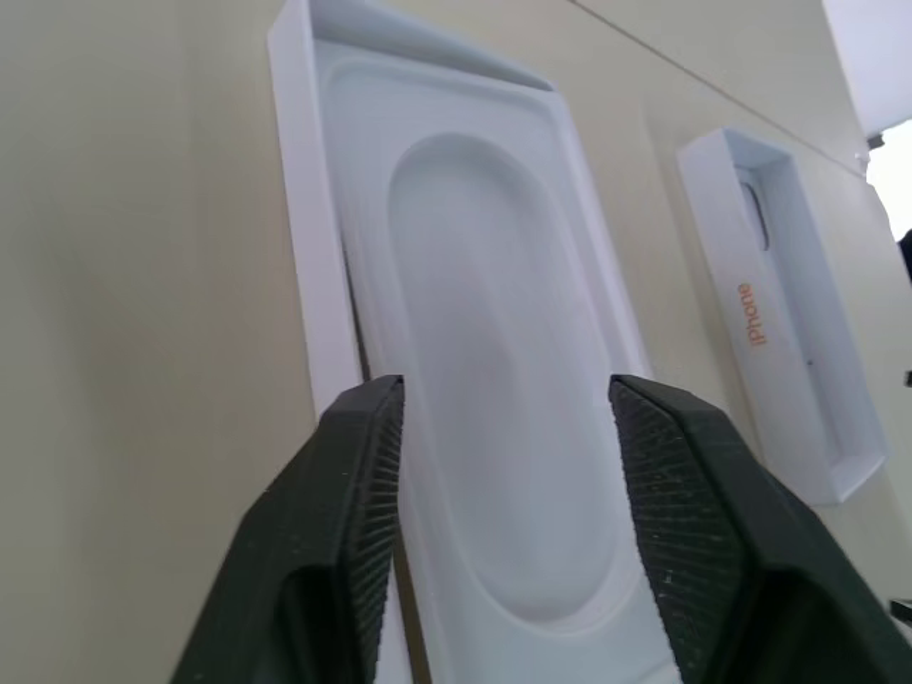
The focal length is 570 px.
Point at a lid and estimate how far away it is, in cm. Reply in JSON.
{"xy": [783, 344], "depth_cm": 26.8}
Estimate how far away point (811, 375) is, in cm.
32.5
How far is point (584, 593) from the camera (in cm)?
15.8
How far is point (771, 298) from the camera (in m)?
0.266
